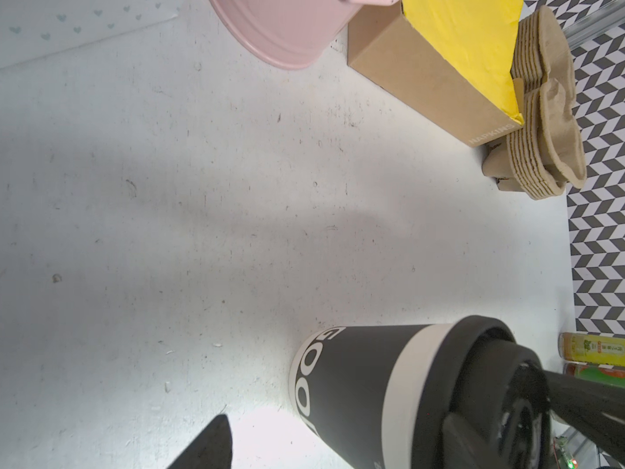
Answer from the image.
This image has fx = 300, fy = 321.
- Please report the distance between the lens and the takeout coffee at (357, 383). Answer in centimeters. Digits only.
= 12.6
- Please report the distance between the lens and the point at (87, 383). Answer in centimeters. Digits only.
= 13.4
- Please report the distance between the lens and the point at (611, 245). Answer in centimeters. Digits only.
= 56.8
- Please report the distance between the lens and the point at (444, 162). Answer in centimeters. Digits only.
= 33.9
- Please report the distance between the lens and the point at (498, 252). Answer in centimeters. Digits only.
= 38.8
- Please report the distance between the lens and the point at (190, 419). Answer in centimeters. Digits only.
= 15.3
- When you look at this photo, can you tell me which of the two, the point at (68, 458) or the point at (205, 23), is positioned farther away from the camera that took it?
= point at (205, 23)
